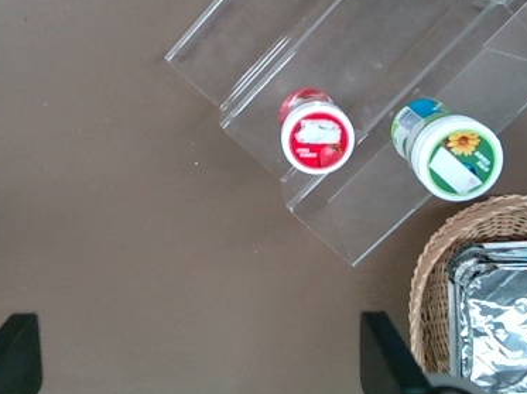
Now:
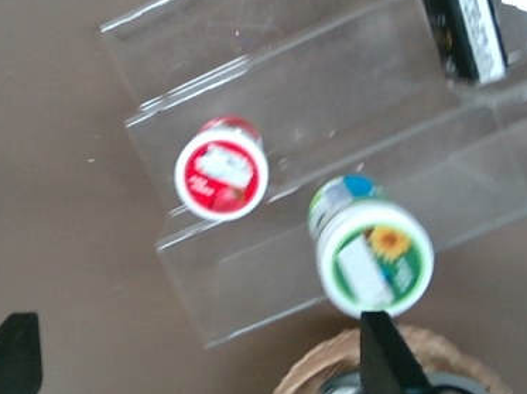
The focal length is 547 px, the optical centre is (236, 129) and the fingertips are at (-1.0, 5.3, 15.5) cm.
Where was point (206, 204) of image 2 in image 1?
[315, 164]
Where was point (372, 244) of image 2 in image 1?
[452, 148]
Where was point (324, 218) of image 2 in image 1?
[407, 141]
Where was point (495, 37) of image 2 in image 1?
out of view
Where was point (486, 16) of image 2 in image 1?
out of view
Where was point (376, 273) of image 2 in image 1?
[462, 167]
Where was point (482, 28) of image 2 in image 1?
out of view
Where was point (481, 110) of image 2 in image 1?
[496, 9]
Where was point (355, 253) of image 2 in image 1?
[442, 159]
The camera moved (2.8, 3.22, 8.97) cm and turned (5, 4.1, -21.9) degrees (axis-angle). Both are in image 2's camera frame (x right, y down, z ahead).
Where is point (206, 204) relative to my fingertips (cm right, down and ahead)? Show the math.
Match in image 1: (315, 164)
Lens distortion: small
Corrected for the turn = (315, 164) rotated by (-5, -4.1, 21.9) degrees = (249, 231)
Disparity in x = 249 - 206 = 43 px
Pixels from centre = 249 - 236 = 13 px
Depth = (focal length * move right - pixels from centre * move ahead) / disparity = (547 * 2.8 - 13 * 8.97) / 43 = (1531.6 - 116.61) / 43 = 1414.99 / 43 = 32.9 cm
Right of the camera = (x - centre x) * depth / focal length = (206 - 236) * 32.9 / 547 = -1.8 cm
Down from the camera = (y - centre y) * depth / focal length = (204 - 129) * 32.9 / 547 = 4.5 cm
From the fingertips = (right, down, depth) - fingertips = (-1.8, 4.5, 32.9) - (-1.0, 5.3, 15.5) = (-0.8, -0.8, 17.4) cm
Between the fingers? no
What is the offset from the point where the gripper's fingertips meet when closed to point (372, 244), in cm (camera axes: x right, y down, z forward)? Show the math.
Match in image 1: (452, 148)
Lens distortion: small
Corrected for the turn = (452, 148) rotated by (-5, -4.1, 21.9) degrees = (380, 265)
Disparity in y = 265 - 244 = 21 px
Pixels from centre = 265 - 129 = 136 px
Depth = (focal length * move down - pixels from centre * move ahead) / disparity = (547 * 3.22 - 136 * 8.97) / 21 = (1761.34 - 1219.92) / 21 = 541.42 / 21 = 25.8 cm
Right of the camera = (x - centre x) * depth / focal length = (372 - 236) * 25.8 / 547 = 6.4 cm
Down from the camera = (y - centre y) * depth / focal length = (244 - 129) * 25.8 / 547 = 5.4 cm
From the fingertips = (right, down, depth) - fingertips = (6.4, 5.4, 25.8) - (-1.0, 5.3, 15.5) = (7.4, 0.1, 10.3) cm
Between the fingers? no
